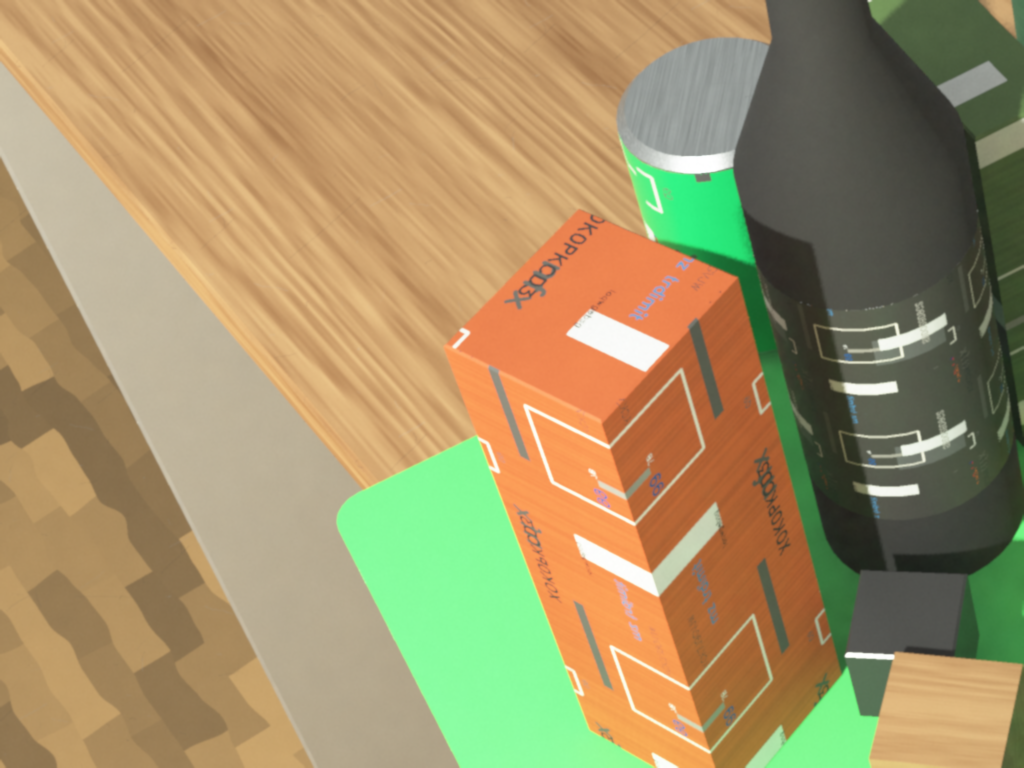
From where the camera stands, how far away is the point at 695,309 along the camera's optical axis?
0.851 metres

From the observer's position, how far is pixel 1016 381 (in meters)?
1.026

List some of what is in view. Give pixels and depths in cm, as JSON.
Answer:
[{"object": "block", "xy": [906, 626], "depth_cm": 96.7}]

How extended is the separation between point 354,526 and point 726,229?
0.623 ft

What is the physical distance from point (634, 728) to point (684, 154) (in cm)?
21.6

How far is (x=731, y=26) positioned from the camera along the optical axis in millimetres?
1259

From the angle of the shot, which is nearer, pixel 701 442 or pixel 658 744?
pixel 701 442

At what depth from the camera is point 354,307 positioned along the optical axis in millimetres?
1197

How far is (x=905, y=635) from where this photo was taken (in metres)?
0.965

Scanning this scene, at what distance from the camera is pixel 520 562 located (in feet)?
3.535

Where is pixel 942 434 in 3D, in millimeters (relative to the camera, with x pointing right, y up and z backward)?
(148, -17, -965)

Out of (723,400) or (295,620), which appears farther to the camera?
(295,620)

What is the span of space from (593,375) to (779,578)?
14.0 cm

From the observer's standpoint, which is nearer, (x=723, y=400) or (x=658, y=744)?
(x=723, y=400)

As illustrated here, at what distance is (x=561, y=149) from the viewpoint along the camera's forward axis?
4.041ft

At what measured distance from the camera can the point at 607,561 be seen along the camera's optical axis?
898 millimetres

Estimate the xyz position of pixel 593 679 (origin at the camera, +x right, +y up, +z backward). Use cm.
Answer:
(2.8, -10.3, -97.8)

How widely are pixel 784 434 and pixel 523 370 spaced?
260 mm
